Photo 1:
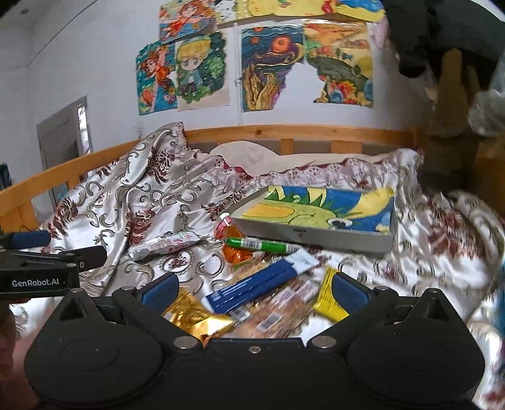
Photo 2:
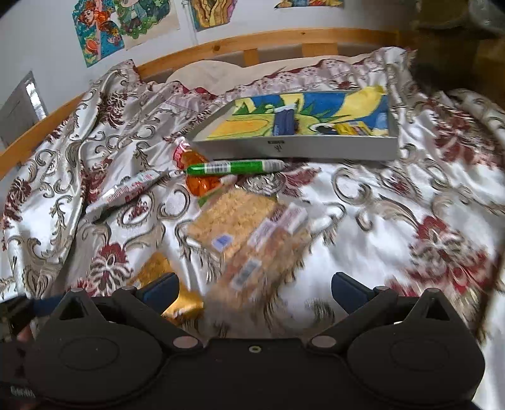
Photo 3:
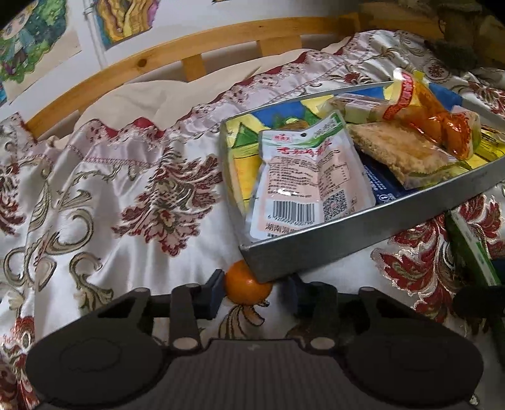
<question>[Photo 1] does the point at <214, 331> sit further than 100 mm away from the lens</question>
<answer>Yes.</answer>
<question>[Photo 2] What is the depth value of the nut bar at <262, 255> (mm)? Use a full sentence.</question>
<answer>Seen from the camera, the nut bar at <262, 255> lies at a depth of 204 mm.</answer>
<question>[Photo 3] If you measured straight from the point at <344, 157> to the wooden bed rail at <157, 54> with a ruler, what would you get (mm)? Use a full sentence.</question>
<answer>The distance of the point at <344, 157> from the wooden bed rail at <157, 54> is about 463 mm.</answer>
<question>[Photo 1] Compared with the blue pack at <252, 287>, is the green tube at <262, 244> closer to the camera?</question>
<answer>No.</answer>
